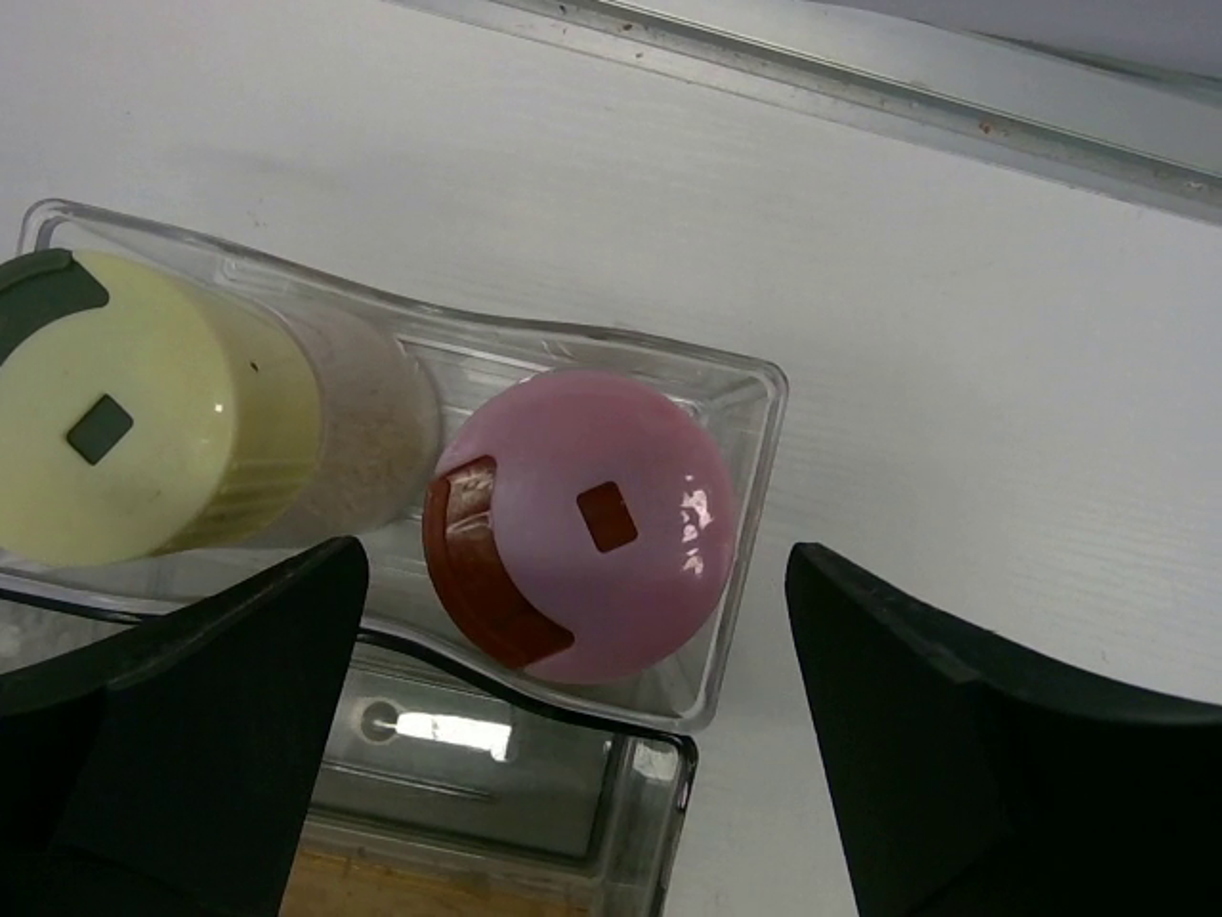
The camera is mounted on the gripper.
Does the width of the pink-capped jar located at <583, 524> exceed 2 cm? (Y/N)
Y.
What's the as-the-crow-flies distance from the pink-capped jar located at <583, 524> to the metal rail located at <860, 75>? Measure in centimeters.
I get 19.5 cm.
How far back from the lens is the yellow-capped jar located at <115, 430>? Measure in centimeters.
10.7 cm, roughly.
